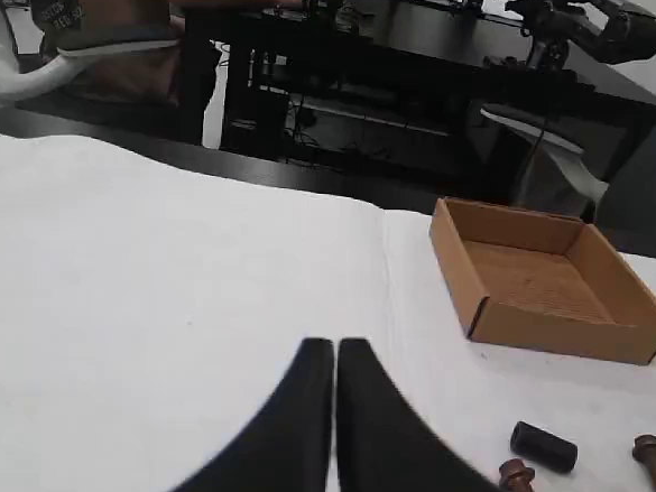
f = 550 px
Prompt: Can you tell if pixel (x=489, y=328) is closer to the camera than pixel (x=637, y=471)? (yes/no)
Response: no

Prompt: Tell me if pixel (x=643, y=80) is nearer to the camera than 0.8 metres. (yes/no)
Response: no

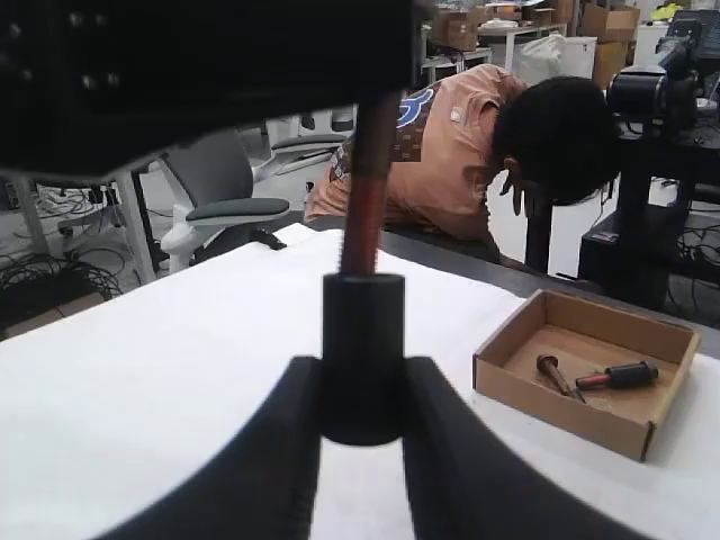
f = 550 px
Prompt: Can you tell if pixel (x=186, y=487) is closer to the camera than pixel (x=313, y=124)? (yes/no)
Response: yes

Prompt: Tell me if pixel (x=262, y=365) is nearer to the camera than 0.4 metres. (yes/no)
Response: no

